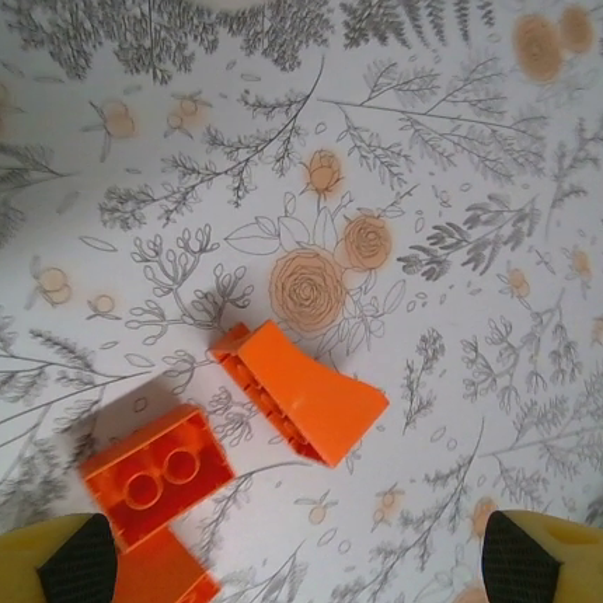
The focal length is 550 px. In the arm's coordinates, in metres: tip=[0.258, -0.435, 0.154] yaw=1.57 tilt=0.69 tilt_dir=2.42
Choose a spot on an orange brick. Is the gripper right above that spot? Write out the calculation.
Orange brick: at (157, 474)
Where the gripper would land: (143, 447)
Offset right in the image: about 0.005 m
Offset up in the image: about -0.010 m
Image right, in the arm's axes = (cos(yaw), sin(yaw)) = (cos(1.57), sin(1.57)) = (0.001, 1.000)
Image up, in the arm's axes = (-sin(yaw), cos(yaw)) = (-1.000, 0.001)
Move = offset right * image right + offset up * image up = 0.005 * (0.001, 1.000) + (-0.010) * (-1.000, 0.001) = (0.010, 0.005) m
New position = tip + move = (0.258, -0.435) + (0.010, 0.005) = (0.268, -0.430) m
Distance to move = sqrt(0.010^2 + 0.005^2) = 0.011 m
Lined up (within 0.02 m)? 0.011 < 0.02, so yes
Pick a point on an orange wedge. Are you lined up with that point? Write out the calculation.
Orange wedge: at (303, 393)
Where the gripper would land: (143, 447)
Offset right in the image: about 0.059 m
Offset up in the image: about 0.018 m
Image right, in the arm's axes = (cos(yaw), sin(yaw)) = (cos(1.57), sin(1.57)) = (0.001, 1.000)
Image up, in the arm's axes = (-sin(yaw), cos(yaw)) = (-1.000, 0.001)
Move = offset right * image right + offset up * image up = 0.059 * (0.001, 1.000) + 0.018 * (-1.000, 0.001) = (-0.018, 0.059) m
New position = tip + move = (0.258, -0.435) + (-0.018, 0.059) = (0.240, -0.376) m
Distance to move = sqrt((-0.018)^2 + 0.059^2) = 0.062 m
Lined up (within 0.02 m)? 0.062 >= 0.02, so no
